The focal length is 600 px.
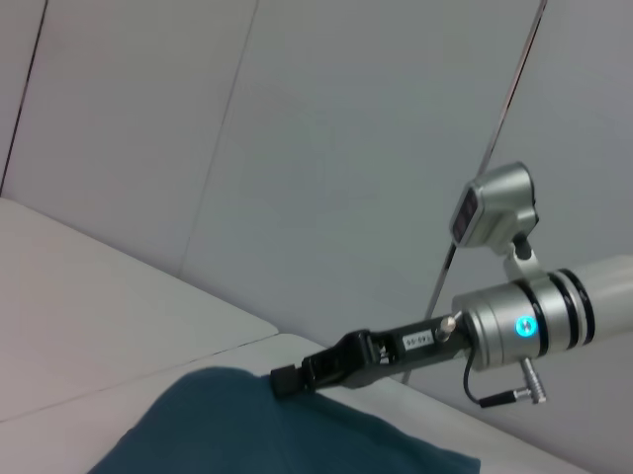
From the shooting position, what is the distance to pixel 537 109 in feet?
2.394

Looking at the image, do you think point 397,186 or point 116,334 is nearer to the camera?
point 116,334

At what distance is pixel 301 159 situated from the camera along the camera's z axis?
859 millimetres

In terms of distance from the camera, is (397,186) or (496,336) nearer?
(496,336)

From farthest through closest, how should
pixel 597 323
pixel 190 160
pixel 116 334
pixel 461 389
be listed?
pixel 190 160
pixel 461 389
pixel 116 334
pixel 597 323

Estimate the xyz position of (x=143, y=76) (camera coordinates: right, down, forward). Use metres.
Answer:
(-0.263, -0.263, 0.963)

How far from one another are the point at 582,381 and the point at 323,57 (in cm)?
53.2

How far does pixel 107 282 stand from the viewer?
0.803 metres

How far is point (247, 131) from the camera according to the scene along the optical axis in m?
0.893

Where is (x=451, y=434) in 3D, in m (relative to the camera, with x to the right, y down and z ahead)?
(0.157, 0.215, 0.672)

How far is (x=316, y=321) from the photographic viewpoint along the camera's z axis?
851mm

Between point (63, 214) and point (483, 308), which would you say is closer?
point (483, 308)

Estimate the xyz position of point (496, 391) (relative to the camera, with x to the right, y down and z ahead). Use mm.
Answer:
(231, 187, 752)

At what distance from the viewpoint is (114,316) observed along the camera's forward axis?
0.698 m

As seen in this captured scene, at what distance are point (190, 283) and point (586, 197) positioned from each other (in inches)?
22.38

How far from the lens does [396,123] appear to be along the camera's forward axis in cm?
80.1

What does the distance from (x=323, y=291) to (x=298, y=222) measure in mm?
106

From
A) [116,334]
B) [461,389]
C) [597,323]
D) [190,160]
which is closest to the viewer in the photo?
[597,323]

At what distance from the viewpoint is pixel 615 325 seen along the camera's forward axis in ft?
1.466

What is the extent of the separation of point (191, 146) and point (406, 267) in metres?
0.384

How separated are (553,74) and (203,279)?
56.1cm

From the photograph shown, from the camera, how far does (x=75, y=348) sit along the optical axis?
0.587m

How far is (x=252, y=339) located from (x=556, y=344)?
1.353 feet
